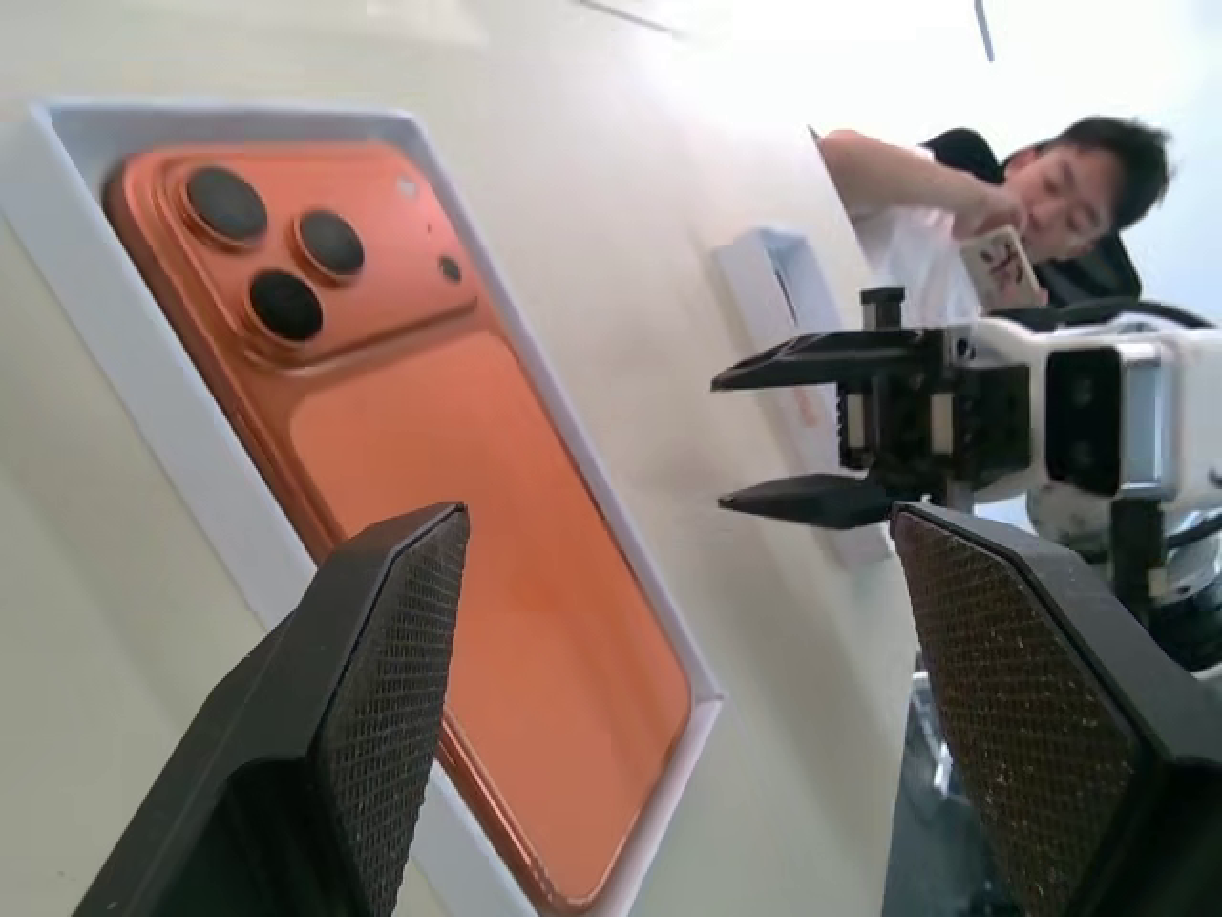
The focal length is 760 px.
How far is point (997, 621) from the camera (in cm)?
7.6
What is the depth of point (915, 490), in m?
0.256
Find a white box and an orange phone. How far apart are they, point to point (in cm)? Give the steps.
White box: at (58, 157), depth ≈ 13.5 cm
Orange phone: at (312, 276), depth ≈ 16.8 cm
Gap in the image plane ≈ 3.6 cm
Depth gap = 16.8 - 13.5 = 3.3 cm
Total distance = √(gap in the image plane² + depth gap²) = √(3.6² + 3.3²) = 4.9 cm
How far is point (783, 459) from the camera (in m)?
0.420
